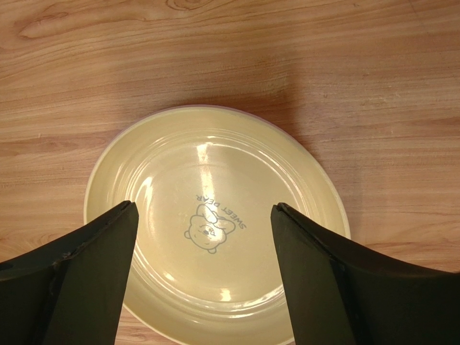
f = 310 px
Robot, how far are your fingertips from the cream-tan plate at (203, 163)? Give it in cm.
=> 8.5 cm
